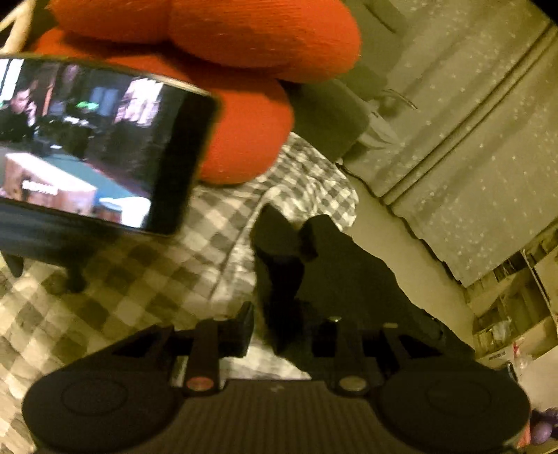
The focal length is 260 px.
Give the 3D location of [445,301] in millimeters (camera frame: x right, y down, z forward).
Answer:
(1220, 389, 1578)

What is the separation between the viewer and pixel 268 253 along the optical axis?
0.720 feet

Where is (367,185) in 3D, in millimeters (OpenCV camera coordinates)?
(649, -438, 1741)

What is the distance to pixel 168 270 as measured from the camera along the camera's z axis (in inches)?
6.89

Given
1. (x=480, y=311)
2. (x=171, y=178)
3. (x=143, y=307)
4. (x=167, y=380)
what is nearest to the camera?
(x=167, y=380)

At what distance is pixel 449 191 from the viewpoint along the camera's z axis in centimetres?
150.9

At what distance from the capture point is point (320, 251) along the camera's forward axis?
0.781 feet

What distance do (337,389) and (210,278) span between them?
0.14m

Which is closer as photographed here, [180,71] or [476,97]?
[180,71]

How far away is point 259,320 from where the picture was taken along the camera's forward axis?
18.2 centimetres

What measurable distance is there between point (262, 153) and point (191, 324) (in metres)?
0.17

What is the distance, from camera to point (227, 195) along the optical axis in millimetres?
256

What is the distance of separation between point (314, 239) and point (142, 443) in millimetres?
221

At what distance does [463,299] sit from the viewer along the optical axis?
1.86 meters

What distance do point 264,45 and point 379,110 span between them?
1585 mm

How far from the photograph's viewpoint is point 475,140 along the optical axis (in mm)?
1233

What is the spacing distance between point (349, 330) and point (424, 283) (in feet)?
5.60

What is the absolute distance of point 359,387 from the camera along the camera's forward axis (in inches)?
2.39

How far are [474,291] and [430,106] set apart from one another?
5.288 feet

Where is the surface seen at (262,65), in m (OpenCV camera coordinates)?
(-0.012, -0.155, 0.186)

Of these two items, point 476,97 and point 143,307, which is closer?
point 143,307

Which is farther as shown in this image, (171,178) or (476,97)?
(476,97)

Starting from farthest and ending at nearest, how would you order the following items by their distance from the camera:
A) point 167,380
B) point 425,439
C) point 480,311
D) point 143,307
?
point 480,311, point 143,307, point 167,380, point 425,439
